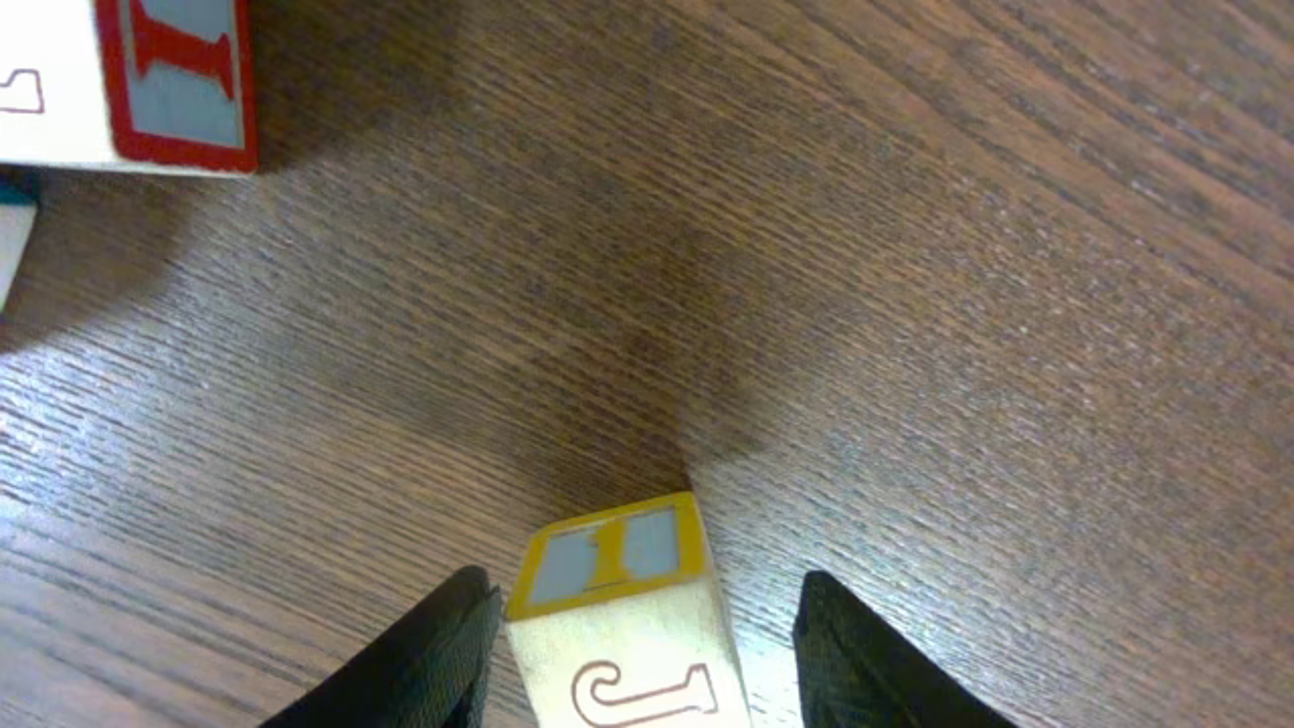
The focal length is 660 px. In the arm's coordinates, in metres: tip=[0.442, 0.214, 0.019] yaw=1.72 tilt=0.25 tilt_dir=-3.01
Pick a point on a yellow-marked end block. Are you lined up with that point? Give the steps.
Yellow-marked end block: at (617, 615)
Where the gripper would land: (639, 602)
Error right in the picture: about -0.003 m
Error up in the picture: about 0.001 m
Picture right, in the arm's axes = (cos(yaw), sin(yaw)) = (cos(1.72), sin(1.72)) = (-0.149, 0.989)
Picture up, in the arm's axes = (-sin(yaw), cos(yaw)) = (-0.989, -0.149)
Move = error right * picture right + error up * picture up = -0.003 * (-0.149, 0.989) + 0.001 * (-0.989, -0.149) = (-0.001, -0.003) m
Target = tip + move = (0.442, 0.214) + (-0.001, -0.003) = (0.441, 0.211) m
Length of the move = sqrt((-0.001)^2 + (-0.003)^2) = 0.003 m
Lined up (within 0.02 m)? 0.003 < 0.02, so yes
